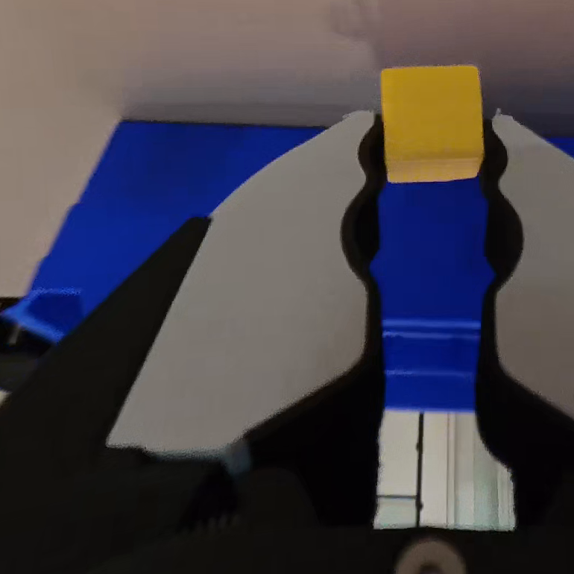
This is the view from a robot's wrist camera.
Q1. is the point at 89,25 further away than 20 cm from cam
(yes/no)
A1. Yes.

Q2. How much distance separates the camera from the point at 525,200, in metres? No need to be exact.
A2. Depth: 0.09 m.

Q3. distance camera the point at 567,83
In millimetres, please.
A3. Maybe 231 mm.

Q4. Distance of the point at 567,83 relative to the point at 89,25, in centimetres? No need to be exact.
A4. approx 20 cm

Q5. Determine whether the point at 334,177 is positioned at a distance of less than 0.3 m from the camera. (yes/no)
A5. Yes.

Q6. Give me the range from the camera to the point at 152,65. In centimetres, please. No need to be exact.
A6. About 27 cm from the camera.

